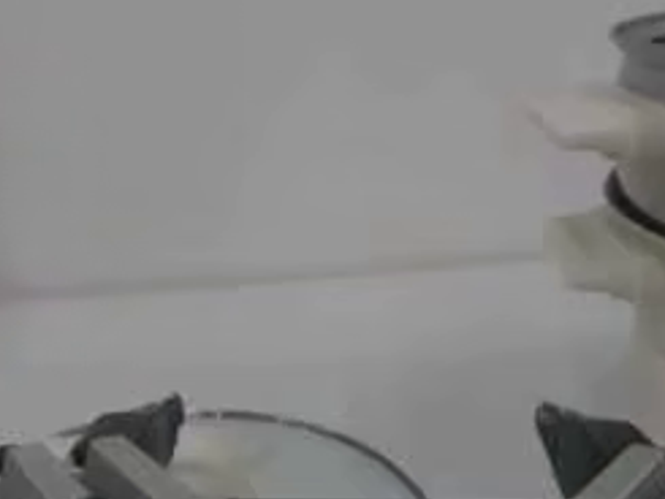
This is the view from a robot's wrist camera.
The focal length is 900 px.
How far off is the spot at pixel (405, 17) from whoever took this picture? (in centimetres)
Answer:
69.6 centimetres
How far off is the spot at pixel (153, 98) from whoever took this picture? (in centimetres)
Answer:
71.3 centimetres
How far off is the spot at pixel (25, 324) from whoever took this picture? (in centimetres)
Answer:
71.4 centimetres
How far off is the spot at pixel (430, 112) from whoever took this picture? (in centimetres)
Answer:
72.1 centimetres
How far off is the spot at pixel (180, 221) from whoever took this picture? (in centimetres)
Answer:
74.6 centimetres
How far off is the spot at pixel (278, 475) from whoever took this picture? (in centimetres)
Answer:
48.2 centimetres
